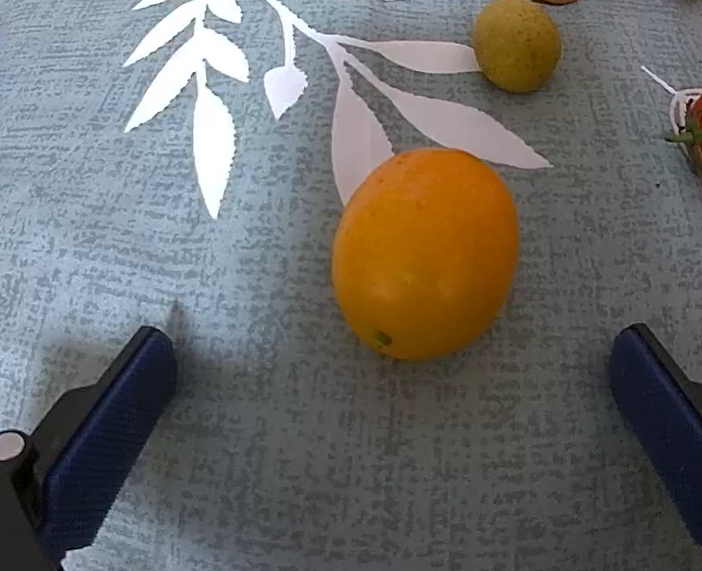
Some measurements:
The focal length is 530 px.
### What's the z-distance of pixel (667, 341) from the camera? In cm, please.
10.8 centimetres

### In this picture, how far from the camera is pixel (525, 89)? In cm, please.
14.0 centimetres

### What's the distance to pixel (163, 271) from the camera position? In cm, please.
12.7 centimetres

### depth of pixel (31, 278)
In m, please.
0.127 metres

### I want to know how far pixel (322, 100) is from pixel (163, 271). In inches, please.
2.6 inches

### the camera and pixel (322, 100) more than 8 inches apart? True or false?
False

